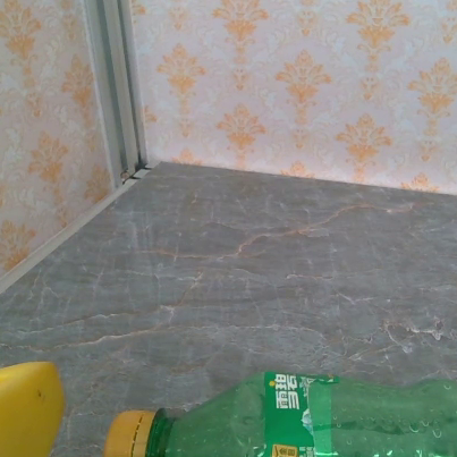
Pick whichever of the green plastic bottle at (280, 432) and the yellow cap at (124, 455) is closer to the fingertips.
A. the green plastic bottle
B. the yellow cap
Answer:
A.
